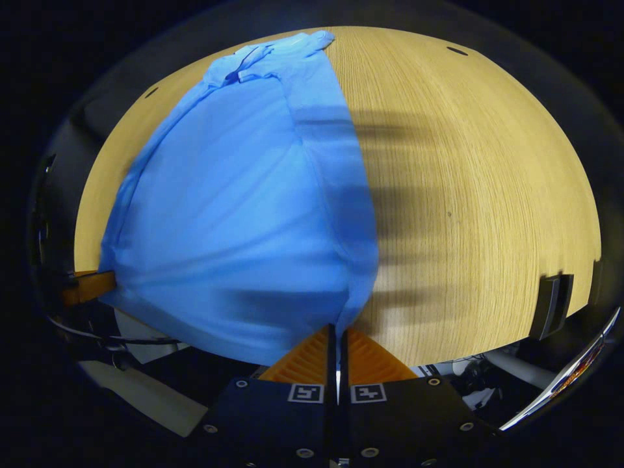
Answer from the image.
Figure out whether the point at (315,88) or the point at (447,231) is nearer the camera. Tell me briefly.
Looks like the point at (447,231).

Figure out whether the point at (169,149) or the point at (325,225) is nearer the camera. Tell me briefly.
Looks like the point at (325,225).

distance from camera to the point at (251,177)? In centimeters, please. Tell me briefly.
16.4 cm, roughly.

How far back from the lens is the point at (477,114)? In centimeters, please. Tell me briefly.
Close to 14.4 cm.

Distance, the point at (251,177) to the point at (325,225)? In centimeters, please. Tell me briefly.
approx 7.9 cm

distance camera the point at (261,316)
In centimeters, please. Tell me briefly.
14.3 cm from the camera.

